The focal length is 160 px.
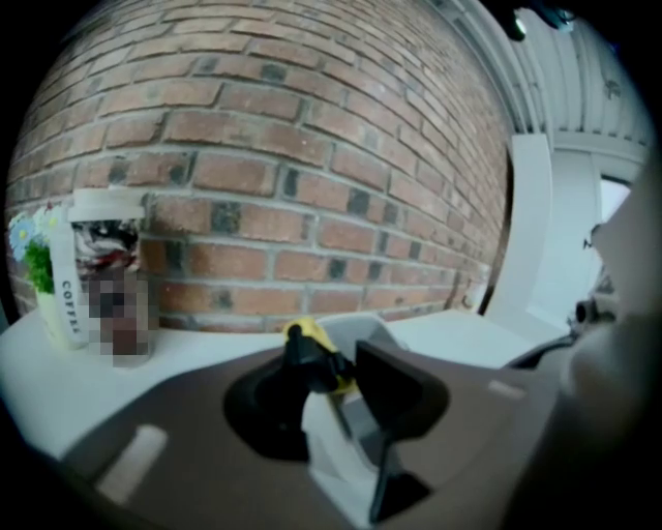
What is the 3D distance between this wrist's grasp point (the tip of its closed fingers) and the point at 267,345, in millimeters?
147

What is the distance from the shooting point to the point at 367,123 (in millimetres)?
205

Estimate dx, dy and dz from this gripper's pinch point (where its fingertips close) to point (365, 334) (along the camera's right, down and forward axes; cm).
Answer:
(3.0, 2.3, 5.2)

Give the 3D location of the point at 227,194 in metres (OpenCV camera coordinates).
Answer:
(-0.130, -0.089, 0.163)

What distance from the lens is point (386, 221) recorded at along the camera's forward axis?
0.272 meters

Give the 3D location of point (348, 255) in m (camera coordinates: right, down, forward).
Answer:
(0.027, -0.017, 0.258)

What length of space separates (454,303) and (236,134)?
2.616 feet

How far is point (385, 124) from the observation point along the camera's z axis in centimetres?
21.7

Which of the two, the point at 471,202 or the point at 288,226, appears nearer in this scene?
the point at 288,226

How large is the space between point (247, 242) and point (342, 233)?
0.461 feet

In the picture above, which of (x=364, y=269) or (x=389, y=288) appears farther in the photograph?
(x=389, y=288)

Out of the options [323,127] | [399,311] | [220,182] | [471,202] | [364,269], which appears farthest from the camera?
[471,202]

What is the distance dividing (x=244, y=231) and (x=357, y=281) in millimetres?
200

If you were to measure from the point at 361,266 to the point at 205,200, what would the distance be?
256 millimetres

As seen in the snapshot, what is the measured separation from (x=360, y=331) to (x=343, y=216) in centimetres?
16.7

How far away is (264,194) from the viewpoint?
18.2 centimetres

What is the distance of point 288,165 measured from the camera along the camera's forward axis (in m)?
0.183

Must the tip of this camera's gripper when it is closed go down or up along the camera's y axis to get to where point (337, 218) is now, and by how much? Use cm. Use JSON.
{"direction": "up", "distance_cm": 12.5}

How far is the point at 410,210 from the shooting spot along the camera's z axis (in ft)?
0.955

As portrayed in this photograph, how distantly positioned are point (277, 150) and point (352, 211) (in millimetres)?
140

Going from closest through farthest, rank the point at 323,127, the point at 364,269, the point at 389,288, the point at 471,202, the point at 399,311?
the point at 323,127, the point at 364,269, the point at 389,288, the point at 399,311, the point at 471,202

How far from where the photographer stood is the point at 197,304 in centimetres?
17.9

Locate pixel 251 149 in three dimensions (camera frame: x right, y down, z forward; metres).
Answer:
(-0.101, -0.147, 0.158)

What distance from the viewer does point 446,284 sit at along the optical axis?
0.445 metres

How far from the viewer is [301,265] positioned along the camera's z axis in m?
0.230

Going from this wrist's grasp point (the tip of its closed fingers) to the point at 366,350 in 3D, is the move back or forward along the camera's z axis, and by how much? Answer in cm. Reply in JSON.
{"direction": "back", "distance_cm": 2.8}
